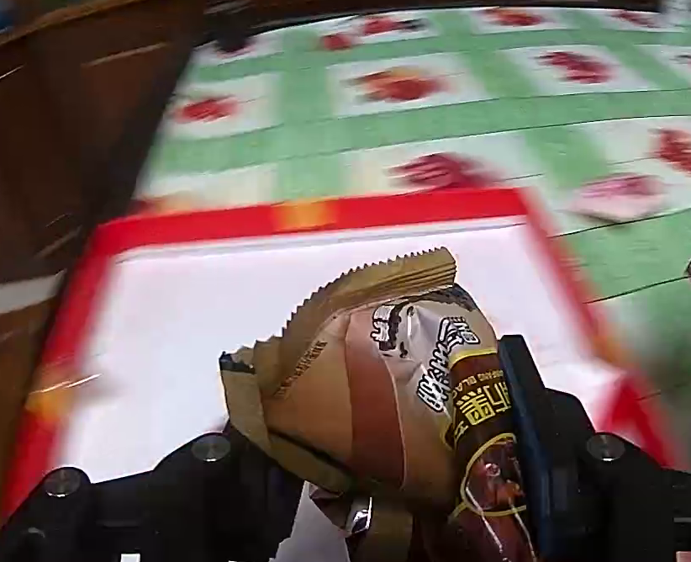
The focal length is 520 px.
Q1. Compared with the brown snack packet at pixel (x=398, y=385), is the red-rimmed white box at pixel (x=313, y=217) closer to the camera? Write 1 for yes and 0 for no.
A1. 0

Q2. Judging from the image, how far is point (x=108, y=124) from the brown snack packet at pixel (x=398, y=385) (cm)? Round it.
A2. Approx. 146 cm.

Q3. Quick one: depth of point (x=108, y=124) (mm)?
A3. Approx. 1304 mm.

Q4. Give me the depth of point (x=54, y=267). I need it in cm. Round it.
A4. Approx. 142 cm.

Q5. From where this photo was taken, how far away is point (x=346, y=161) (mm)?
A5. Approx. 388 mm.

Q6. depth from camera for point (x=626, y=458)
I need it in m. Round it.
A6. Approx. 0.07 m.

